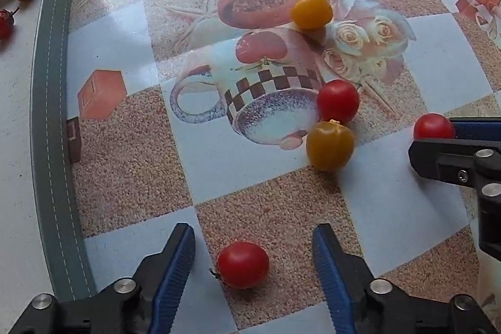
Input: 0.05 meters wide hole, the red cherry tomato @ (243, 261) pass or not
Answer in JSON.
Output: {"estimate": true}
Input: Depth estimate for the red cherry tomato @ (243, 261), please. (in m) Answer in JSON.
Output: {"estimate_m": 0.109}
